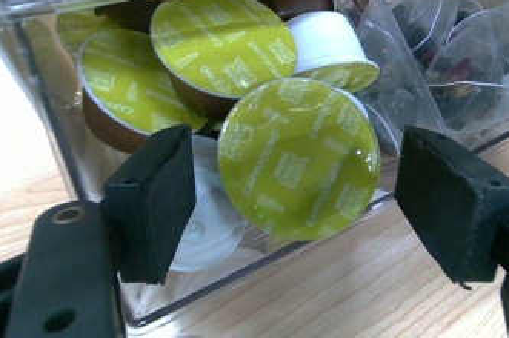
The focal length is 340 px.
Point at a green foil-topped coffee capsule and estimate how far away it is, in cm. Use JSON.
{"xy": [299, 149], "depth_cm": 10.7}
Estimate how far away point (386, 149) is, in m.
0.169
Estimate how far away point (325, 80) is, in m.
0.139
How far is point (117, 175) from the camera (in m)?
0.073
